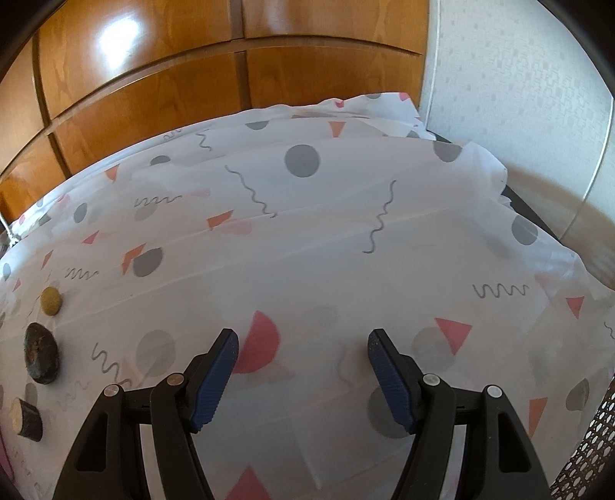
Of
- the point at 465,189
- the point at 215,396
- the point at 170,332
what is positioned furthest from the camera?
the point at 465,189

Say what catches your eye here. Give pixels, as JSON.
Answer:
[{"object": "small yellow fruit", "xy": [51, 301]}, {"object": "dark oval fruit", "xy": [41, 359]}]

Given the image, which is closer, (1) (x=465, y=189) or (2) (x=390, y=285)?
(2) (x=390, y=285)

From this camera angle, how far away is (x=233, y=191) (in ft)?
0.693

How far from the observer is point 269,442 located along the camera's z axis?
87 mm

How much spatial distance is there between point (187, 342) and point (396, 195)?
0.641 ft

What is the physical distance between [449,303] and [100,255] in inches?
11.76

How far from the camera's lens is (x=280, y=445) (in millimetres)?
86

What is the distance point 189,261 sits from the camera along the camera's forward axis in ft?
0.521

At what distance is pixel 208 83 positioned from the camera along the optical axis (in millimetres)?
275

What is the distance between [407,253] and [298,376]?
111 mm

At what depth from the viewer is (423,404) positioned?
0.063 m

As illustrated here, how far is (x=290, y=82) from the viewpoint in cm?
31.6

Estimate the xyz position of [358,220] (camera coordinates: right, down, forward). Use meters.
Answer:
(0.044, -0.037, 0.178)

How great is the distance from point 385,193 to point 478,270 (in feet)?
0.336

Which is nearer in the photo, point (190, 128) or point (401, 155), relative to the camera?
point (401, 155)

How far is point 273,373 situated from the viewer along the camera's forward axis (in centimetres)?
11.0

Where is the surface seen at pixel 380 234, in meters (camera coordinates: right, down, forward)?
(0.058, -0.025, 0.168)
